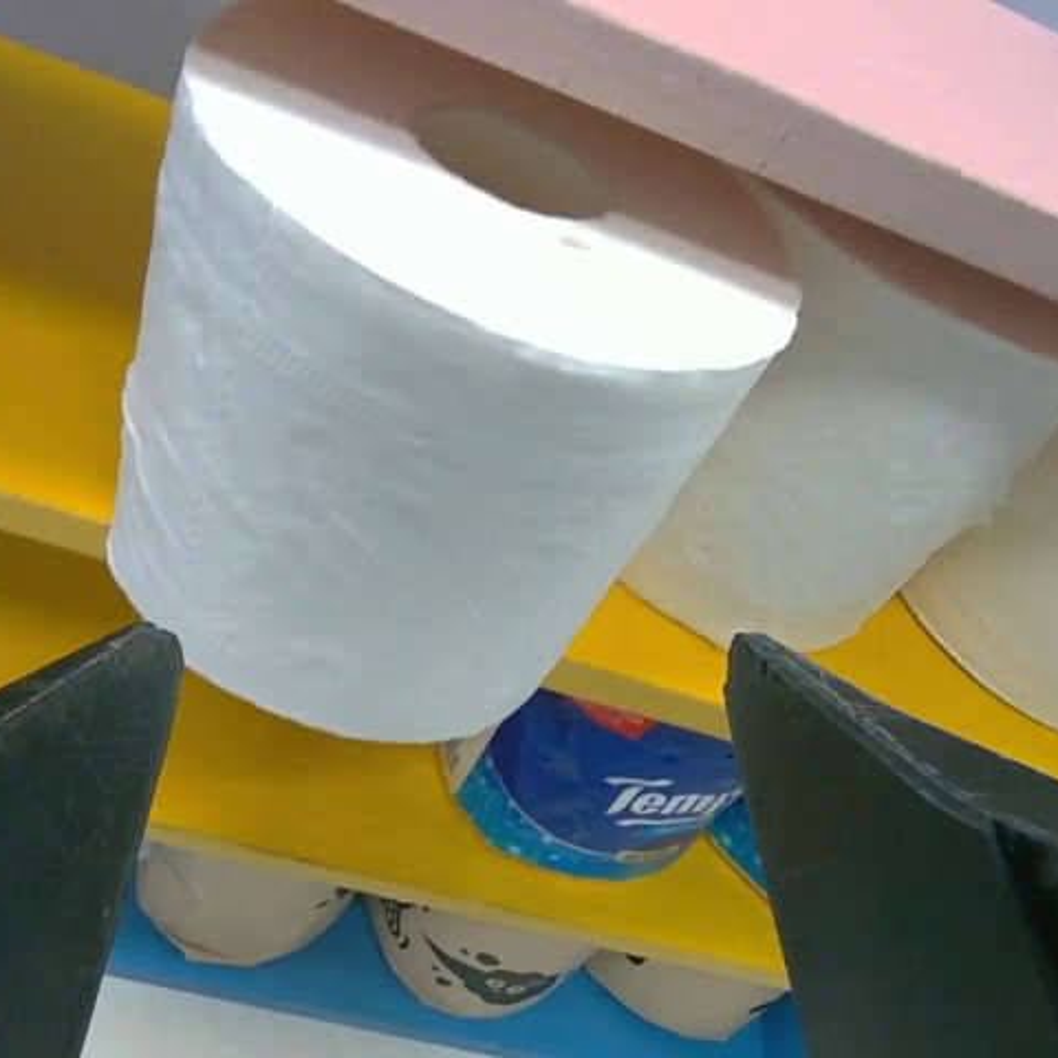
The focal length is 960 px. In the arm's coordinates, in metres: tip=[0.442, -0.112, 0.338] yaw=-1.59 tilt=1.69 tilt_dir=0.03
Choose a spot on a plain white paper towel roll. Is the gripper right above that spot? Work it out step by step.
Plain white paper towel roll: pixel (433, 461)
Going straight down, the gripper lands at: (367, 794)
Error right in the picture ≈ -0.011 m, ignoring height (the point only appears right of the landing spot because of the viewpoint)
Error up in the picture ≈ 0.013 m
Picture right, in the arm's axes = (cos(yaw), sin(yaw)) = (cos(-1.59), sin(-1.59)) = (-0.019, -1.000)
Picture up, in the arm's axes = (-sin(yaw), cos(yaw)) = (1.000, -0.019)
Move = error right · picture right + error up · picture up = -0.011 · (-0.019, -1.000) + 0.013 · (1.000, -0.019) = (0.013, 0.011) m
Target = tip + move = (0.442, -0.112) + (0.013, 0.011) = (0.455, -0.101) m
Length of the move = √(0.013² + 0.011²) = 0.017 m
Lined up (within 0.02 m)? 0.017 < 0.02, so yes
